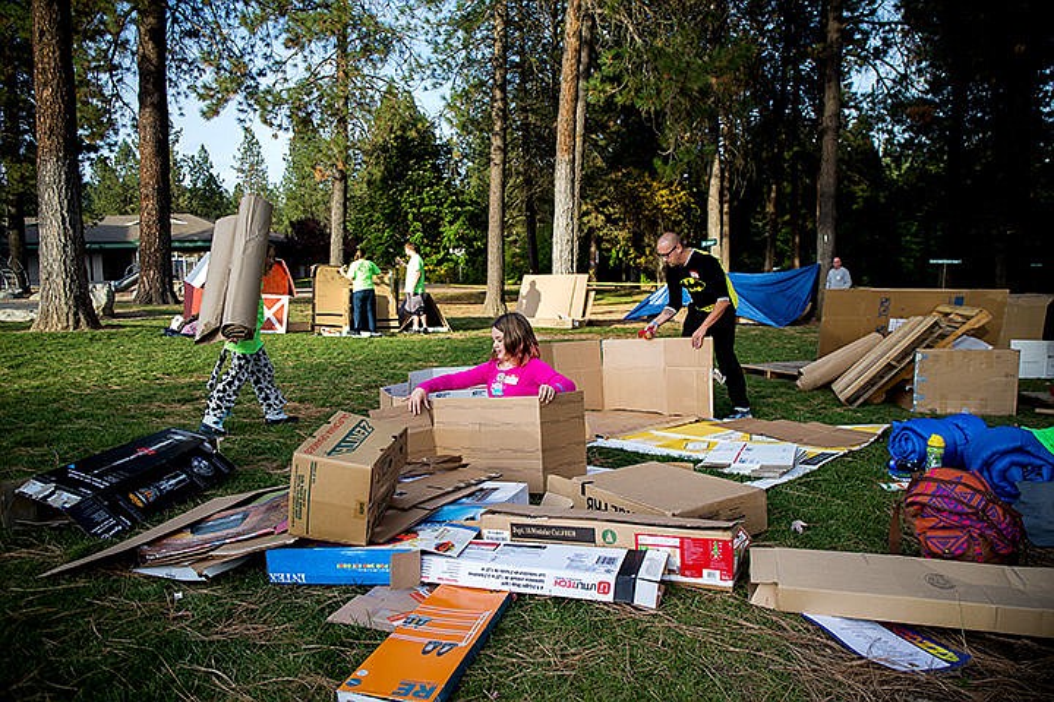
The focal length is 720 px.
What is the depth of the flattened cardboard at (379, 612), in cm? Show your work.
Edge pixels: (327, 620), (431, 590)
Actual size ≈ 40.7 cm
Size in pixels = √((431 − 327)² + (620 − 590)²) = 108 px
Depth = focal length × actual size / size in pixels = 720 × 40.7 / 108 = 271.3 cm
